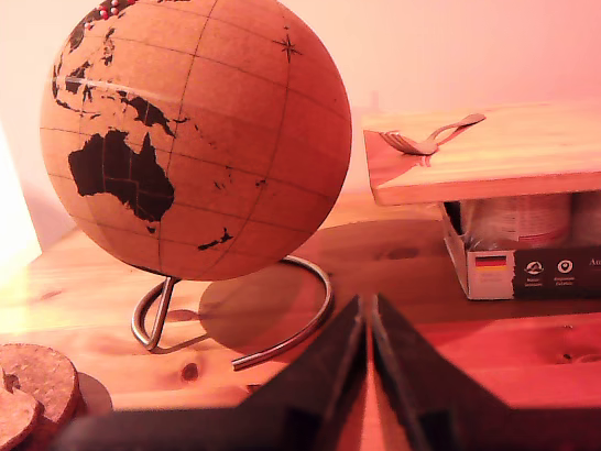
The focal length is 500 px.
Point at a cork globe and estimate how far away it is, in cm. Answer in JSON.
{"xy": [194, 125], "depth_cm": 32.5}
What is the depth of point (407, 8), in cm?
70.6
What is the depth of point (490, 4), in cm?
70.3
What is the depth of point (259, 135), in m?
0.339
